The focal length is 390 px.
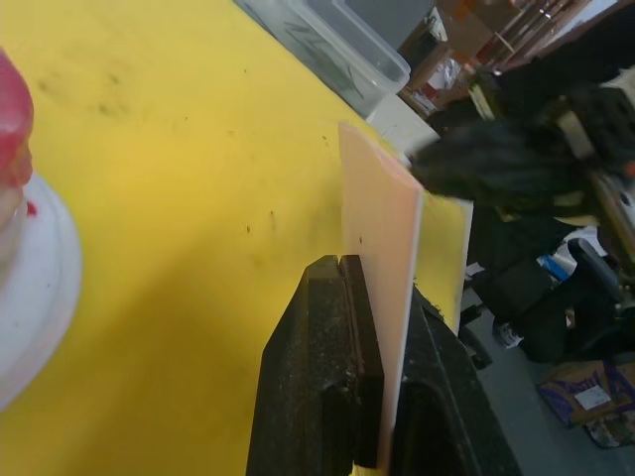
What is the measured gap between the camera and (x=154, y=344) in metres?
0.137

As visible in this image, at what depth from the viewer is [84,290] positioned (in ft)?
0.448

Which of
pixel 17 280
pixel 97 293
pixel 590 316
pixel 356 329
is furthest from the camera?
pixel 590 316

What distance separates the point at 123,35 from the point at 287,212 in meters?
0.153

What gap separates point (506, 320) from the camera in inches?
41.73

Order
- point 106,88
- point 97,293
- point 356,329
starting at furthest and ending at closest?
point 106,88 > point 97,293 > point 356,329

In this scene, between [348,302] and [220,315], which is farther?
[220,315]

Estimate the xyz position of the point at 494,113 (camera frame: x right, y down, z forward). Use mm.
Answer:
(86, -60, 189)

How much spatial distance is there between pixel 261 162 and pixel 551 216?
0.162 m

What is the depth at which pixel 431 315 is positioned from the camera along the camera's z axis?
0.071 meters

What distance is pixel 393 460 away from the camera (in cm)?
6.0

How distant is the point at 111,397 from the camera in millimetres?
120

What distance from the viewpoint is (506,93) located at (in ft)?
0.624

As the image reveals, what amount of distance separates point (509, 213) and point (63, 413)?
0.584 feet

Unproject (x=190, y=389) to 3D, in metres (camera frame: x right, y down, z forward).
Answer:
(-0.044, 0.053, 0.135)

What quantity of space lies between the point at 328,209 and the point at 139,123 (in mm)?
123

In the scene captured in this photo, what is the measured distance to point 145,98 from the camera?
21.9 cm

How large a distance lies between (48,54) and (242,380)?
18.7 cm

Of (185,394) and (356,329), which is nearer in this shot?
(356,329)

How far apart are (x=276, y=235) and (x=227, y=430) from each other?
105 millimetres

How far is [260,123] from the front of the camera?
0.901ft

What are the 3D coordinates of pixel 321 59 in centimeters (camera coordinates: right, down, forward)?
(0.5, -18.2, 39.9)
